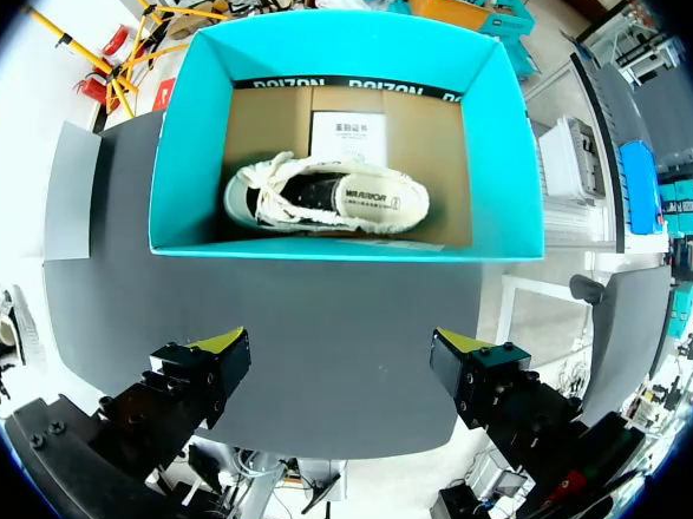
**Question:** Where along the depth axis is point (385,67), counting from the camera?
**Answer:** Around 275 mm

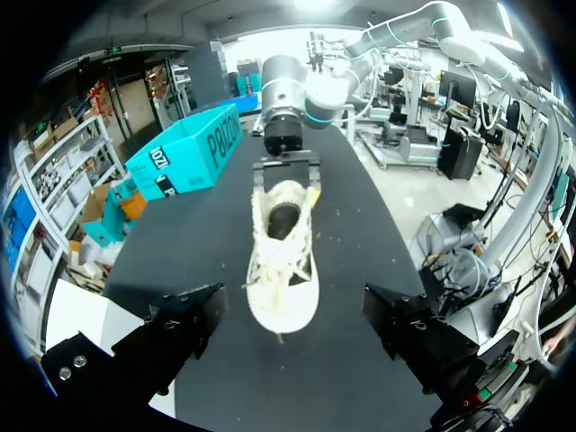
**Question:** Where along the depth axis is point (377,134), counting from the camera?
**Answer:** Around 2238 mm

